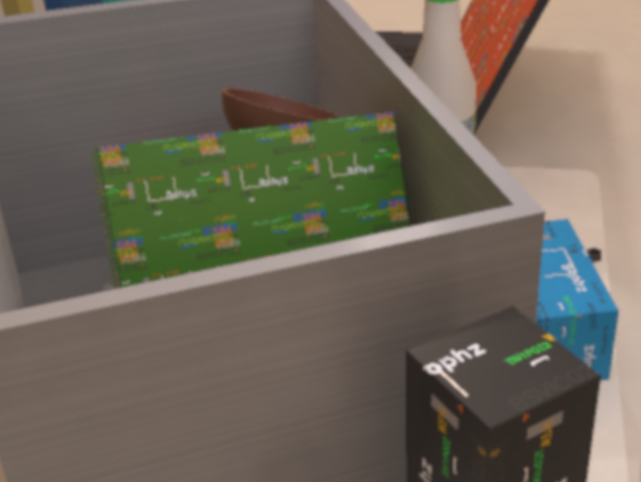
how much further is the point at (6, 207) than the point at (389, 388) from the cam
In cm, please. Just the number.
30.0

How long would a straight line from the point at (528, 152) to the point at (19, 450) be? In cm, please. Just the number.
68.4

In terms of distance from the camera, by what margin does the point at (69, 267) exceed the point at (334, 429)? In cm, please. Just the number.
33.5

